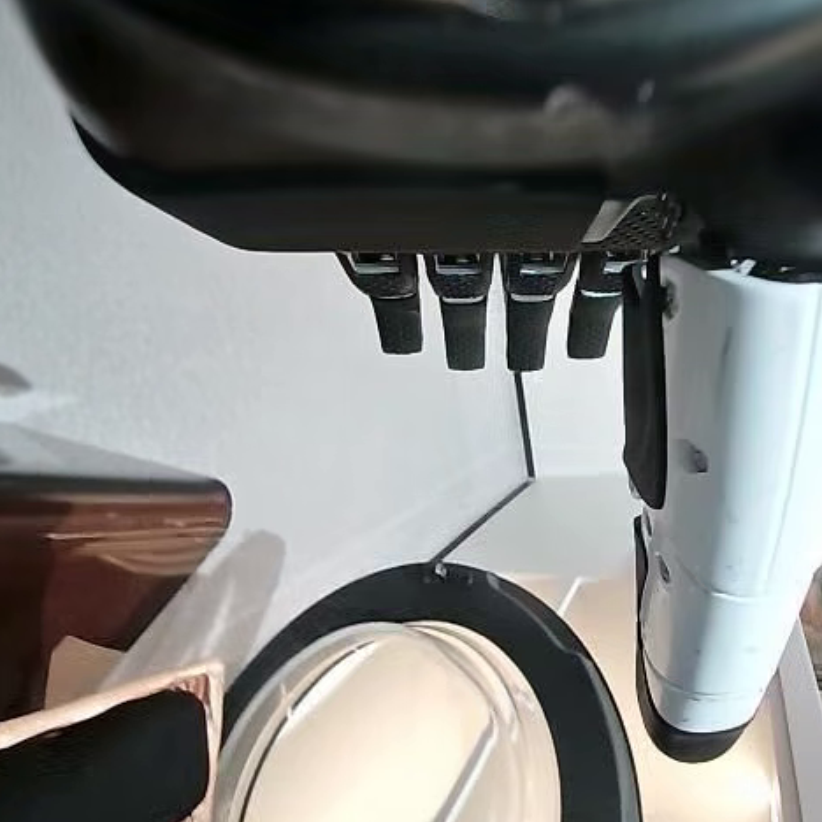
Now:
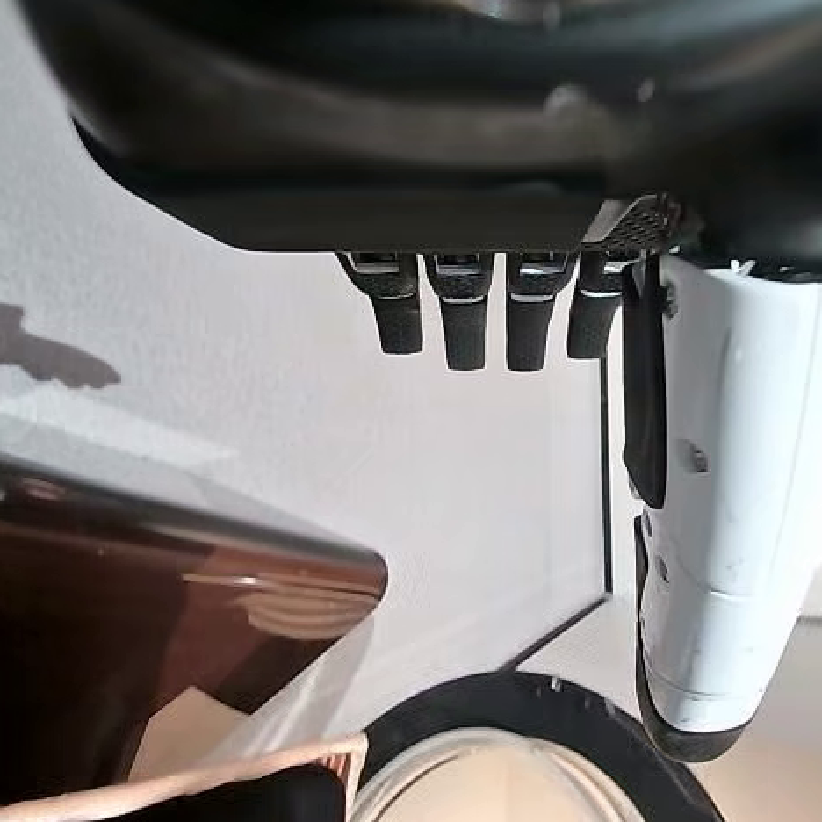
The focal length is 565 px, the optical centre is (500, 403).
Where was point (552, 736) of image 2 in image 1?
[435, 618]
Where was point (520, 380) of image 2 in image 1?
hidden
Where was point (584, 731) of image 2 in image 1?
[469, 608]
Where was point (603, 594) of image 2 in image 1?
[526, 479]
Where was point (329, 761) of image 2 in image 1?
[187, 684]
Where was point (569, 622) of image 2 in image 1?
[494, 509]
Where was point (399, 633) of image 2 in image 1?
[314, 548]
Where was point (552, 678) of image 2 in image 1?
[438, 564]
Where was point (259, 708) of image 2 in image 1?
[133, 645]
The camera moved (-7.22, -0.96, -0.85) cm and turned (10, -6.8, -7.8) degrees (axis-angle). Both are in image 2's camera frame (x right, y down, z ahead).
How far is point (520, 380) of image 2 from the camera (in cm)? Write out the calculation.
Same point in image 1: hidden, so can't triangulate
Depth ~ 124.7 cm
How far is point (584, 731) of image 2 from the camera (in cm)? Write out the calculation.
Same point in image 1: (469, 608)
Lens distortion: small
With the camera's turn undone = (469, 608) rotated by (-10, 6.8, 7.8) degrees = (499, 725)
Disparity in x = 499 - 584 = -85 px
Pixels from centre = 499 - 500 = -1 px
Depth = (focal length * move right - pixels from centre * move ahead) / disparity = (565 * (-7.22) - (-1) * (-0.85)) / (-85) = (-4079.3 - 0.85) / (-85) = -4080.15 / (-85) = 48.0 cm
